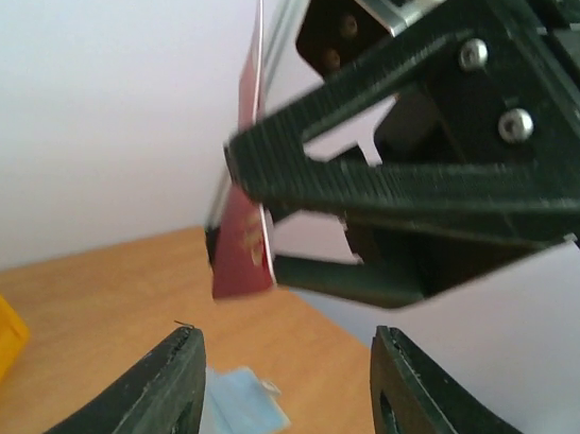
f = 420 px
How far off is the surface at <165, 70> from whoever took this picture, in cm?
63.5 centimeters

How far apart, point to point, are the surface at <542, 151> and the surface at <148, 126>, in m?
0.660 meters

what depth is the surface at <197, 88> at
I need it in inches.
27.9 inches

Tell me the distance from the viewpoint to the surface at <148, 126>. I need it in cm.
66.7 centimeters

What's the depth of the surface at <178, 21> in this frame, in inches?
23.9 inches

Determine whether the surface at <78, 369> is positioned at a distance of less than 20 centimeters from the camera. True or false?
false

